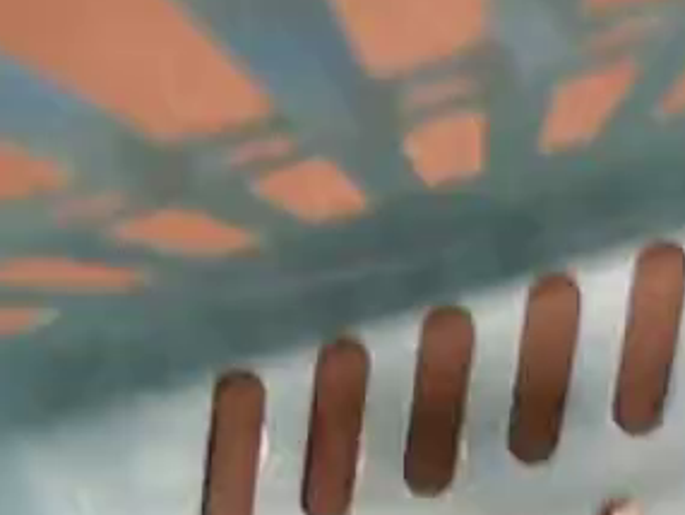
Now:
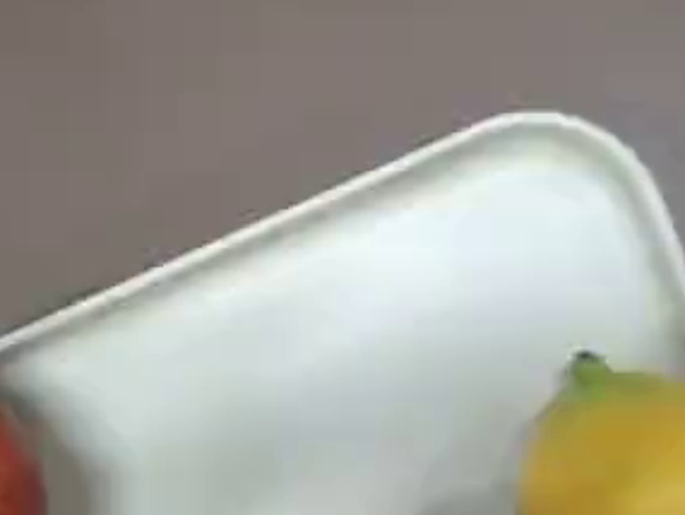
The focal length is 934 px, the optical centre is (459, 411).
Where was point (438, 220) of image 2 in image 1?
out of view
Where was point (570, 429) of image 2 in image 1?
out of view
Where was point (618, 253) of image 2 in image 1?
out of view
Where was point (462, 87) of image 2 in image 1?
out of view
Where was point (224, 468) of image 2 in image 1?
out of view
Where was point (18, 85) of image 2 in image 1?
out of view
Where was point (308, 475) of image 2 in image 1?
out of view
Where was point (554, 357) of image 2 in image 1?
out of view
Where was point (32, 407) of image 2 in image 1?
out of view
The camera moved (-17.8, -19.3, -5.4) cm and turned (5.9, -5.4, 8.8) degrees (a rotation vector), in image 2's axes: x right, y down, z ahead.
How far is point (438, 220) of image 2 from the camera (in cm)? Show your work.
In image 1: out of view, so can't triangulate
Depth by eye: about 23.7 cm
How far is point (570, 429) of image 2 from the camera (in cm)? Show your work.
In image 1: out of view, so can't triangulate
Depth by eye: about 19.8 cm
